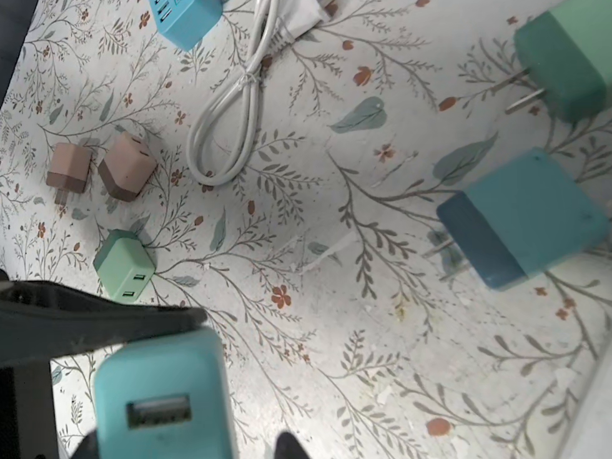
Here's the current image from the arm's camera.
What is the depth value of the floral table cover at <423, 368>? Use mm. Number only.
235
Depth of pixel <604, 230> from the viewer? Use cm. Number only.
19.3
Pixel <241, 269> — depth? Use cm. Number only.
29.4
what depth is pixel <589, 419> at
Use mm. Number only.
181
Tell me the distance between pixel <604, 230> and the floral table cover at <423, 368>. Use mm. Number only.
93
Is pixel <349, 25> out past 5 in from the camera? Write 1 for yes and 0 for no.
1
